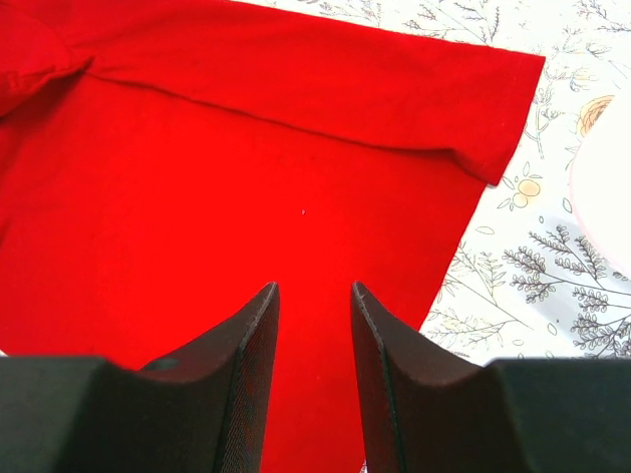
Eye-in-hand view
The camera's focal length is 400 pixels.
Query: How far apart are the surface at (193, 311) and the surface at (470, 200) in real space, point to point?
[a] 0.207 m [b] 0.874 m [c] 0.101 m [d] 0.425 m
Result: [a] 0.207 m
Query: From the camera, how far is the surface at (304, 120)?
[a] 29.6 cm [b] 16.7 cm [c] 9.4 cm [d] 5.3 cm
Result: [a] 29.6 cm
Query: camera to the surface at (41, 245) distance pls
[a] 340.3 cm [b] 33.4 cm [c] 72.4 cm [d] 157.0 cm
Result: [b] 33.4 cm
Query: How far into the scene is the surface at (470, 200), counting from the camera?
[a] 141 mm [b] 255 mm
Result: [b] 255 mm
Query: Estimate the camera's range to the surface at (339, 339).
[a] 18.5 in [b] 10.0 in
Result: [b] 10.0 in
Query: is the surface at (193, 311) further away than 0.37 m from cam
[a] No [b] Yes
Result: [a] No
